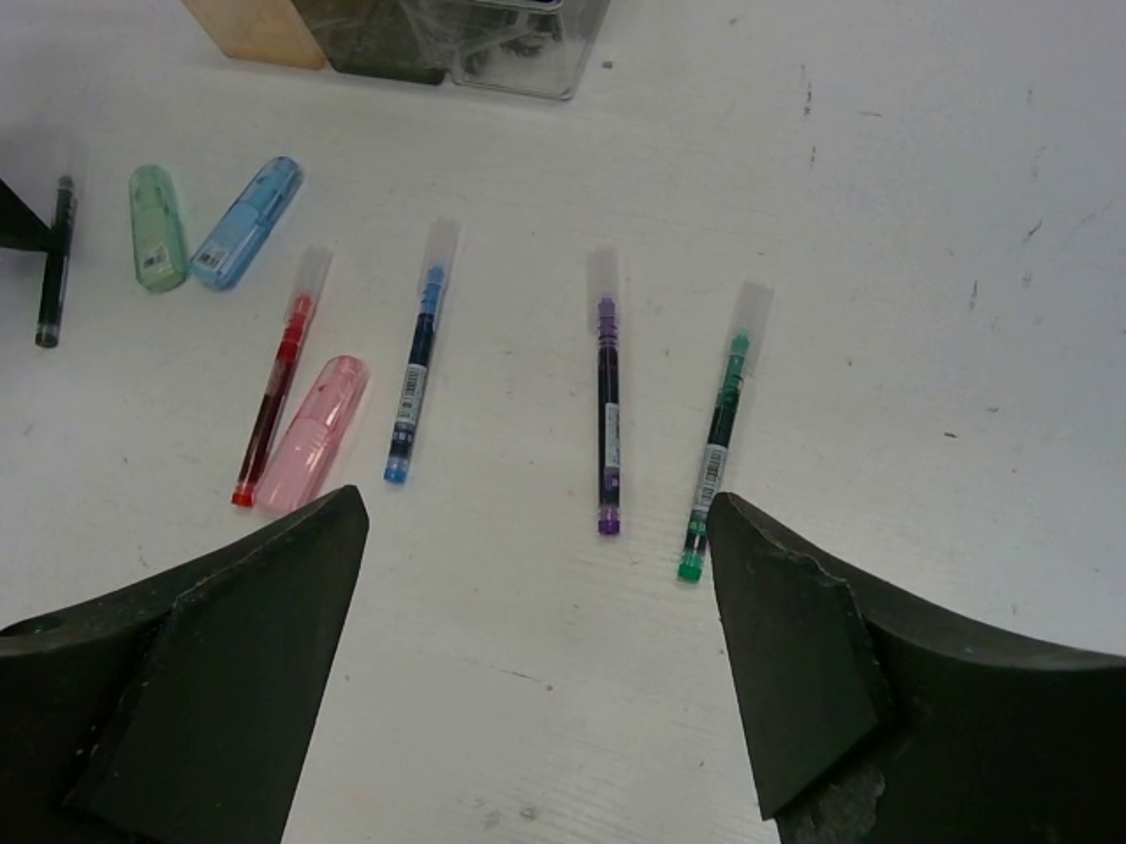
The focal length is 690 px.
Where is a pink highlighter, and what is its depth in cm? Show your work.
Pixel: (314, 435)
Endpoints: (290, 424), (338, 446)
Size in pixels = √((338 - 290)² + (446 - 424)²) = 53 px
Real size ≈ 2.6 cm
Depth = focal length × real size / size in pixels = 690 × 2.6 / 53 = 33.8 cm
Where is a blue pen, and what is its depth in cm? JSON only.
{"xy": [417, 377], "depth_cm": 33.5}
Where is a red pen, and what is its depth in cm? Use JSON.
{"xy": [275, 398], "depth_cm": 34.9}
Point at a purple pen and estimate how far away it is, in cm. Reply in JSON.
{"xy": [607, 410], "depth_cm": 31.4}
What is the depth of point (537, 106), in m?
0.384
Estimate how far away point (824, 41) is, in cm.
36.7
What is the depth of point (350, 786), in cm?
28.8
